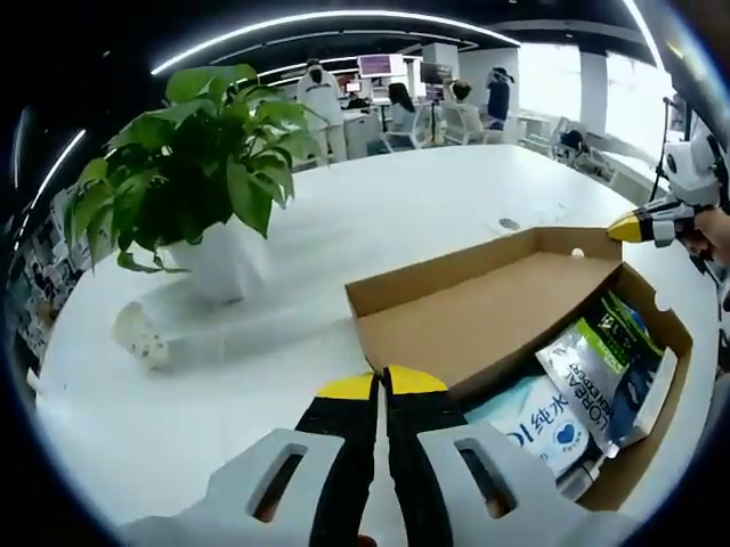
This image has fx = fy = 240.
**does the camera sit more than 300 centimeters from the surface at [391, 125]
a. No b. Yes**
a.

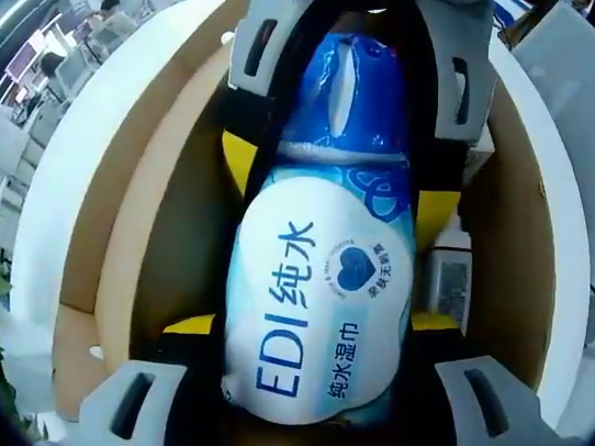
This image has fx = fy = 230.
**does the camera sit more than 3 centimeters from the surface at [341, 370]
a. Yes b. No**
a.

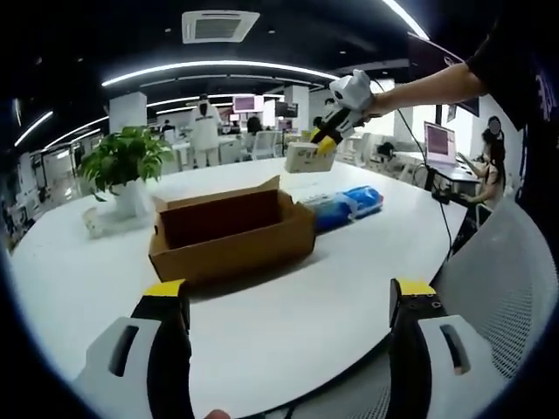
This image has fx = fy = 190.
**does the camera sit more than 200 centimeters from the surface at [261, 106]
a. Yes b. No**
a.

